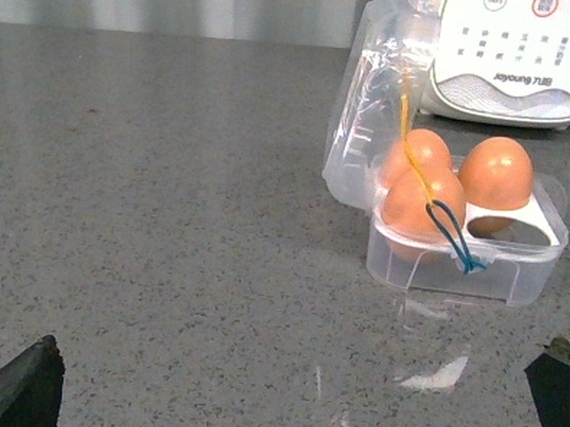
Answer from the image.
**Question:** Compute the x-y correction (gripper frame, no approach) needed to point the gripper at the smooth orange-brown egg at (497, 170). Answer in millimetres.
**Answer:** right by 134 and down by 60

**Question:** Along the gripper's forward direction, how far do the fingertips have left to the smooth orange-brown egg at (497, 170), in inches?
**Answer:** 8.7

